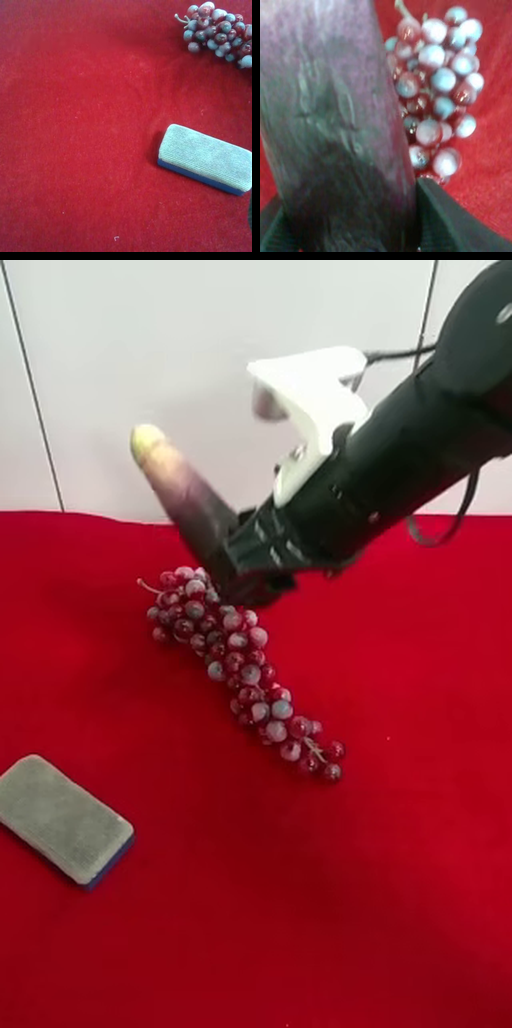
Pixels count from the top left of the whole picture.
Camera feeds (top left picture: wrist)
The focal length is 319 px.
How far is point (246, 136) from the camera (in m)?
0.440
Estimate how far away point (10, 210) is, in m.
0.369
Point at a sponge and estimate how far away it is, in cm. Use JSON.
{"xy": [207, 157], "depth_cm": 38.8}
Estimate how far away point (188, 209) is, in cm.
37.9
